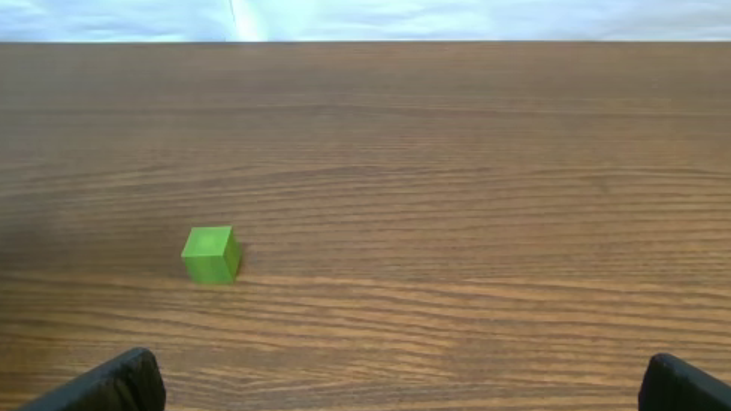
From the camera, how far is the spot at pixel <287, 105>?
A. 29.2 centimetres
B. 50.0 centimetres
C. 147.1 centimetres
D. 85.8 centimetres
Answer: B. 50.0 centimetres
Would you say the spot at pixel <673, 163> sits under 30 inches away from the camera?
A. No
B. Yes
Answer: B. Yes
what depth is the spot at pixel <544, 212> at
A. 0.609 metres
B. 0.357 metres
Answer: B. 0.357 metres
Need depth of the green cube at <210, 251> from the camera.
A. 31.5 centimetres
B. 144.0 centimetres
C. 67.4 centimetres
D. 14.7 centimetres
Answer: A. 31.5 centimetres
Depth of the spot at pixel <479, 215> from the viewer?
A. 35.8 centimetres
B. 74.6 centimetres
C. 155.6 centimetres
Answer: A. 35.8 centimetres
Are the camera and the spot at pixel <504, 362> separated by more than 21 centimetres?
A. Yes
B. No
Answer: A. Yes
